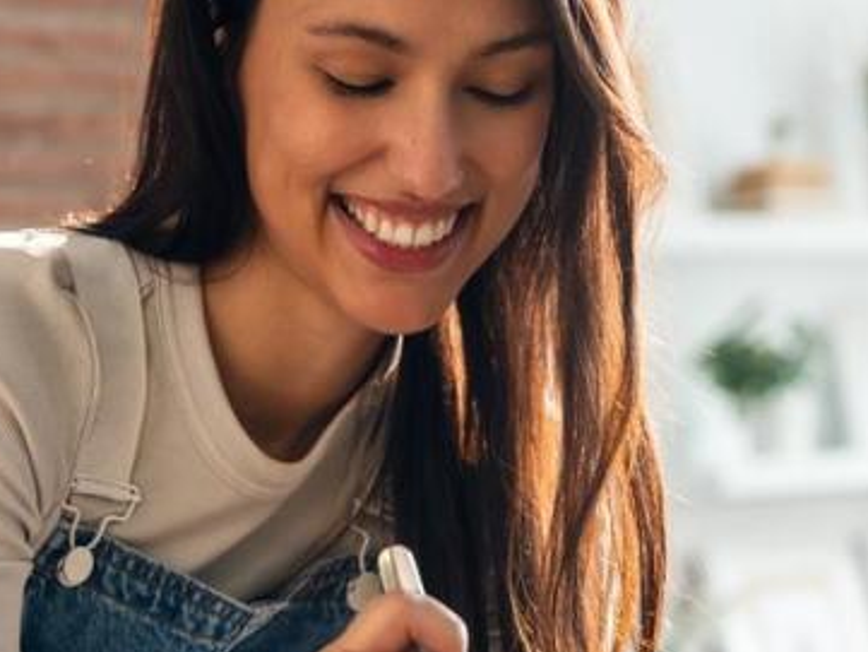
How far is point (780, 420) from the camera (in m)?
5.914
